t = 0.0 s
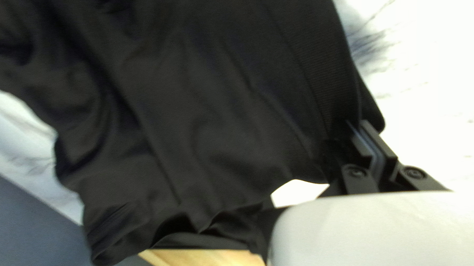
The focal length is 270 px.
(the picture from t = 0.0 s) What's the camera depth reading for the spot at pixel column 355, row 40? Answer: 0.147 metres
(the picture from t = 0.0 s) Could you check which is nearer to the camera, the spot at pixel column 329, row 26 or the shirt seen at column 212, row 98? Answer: The spot at pixel column 329, row 26
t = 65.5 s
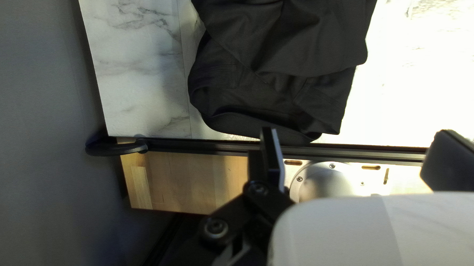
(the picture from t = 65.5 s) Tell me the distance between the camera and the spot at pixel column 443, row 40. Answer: 0.339 metres
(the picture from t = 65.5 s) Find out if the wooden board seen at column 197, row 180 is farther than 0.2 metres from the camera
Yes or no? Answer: Yes
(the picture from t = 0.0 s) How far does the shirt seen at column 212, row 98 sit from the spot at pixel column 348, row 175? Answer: 0.110 metres
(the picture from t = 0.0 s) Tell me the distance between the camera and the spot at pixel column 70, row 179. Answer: 0.247 metres
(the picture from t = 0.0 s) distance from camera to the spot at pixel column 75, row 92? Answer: 0.190 metres
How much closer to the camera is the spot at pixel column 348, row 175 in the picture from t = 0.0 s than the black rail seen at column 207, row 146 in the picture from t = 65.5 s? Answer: 0.337 metres
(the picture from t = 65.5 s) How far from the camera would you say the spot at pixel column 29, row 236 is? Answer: 0.382 metres
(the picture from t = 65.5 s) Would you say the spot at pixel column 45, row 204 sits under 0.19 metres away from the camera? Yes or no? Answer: No
